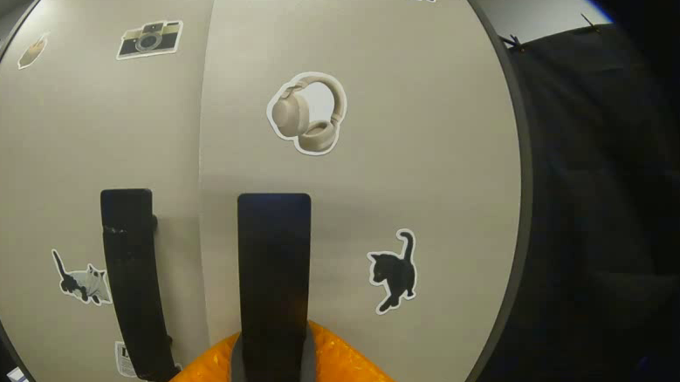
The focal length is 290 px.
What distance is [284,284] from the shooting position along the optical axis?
0.12 meters

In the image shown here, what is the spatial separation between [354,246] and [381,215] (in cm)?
2.8

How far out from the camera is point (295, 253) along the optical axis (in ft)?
0.39

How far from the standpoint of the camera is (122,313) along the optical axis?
0.10 meters

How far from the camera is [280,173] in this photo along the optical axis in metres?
0.15

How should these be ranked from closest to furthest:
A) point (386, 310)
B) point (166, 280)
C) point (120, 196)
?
point (120, 196)
point (166, 280)
point (386, 310)

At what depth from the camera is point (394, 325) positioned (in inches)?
7.13

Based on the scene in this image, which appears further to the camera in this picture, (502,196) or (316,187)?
(502,196)

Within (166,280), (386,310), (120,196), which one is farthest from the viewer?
(386,310)

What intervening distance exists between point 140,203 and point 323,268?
113 mm

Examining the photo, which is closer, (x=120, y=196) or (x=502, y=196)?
(x=120, y=196)

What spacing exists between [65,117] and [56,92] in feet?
0.11

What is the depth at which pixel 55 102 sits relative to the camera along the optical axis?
120 millimetres

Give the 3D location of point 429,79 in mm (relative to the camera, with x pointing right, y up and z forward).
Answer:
(71, 93, 186)

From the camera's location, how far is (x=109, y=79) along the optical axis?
0.14m

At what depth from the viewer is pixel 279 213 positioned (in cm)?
11.7

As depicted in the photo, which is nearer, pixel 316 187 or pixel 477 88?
pixel 316 187

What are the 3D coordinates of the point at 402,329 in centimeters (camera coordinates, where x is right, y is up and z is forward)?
(5.4, -11.4, 18.4)

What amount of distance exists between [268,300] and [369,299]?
0.08m

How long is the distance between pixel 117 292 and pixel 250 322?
0.08 m

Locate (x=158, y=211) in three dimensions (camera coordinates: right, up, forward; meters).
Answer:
(-0.112, -0.013, 0.147)

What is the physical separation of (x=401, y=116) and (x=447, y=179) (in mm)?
59

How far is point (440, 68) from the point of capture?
0.624 feet
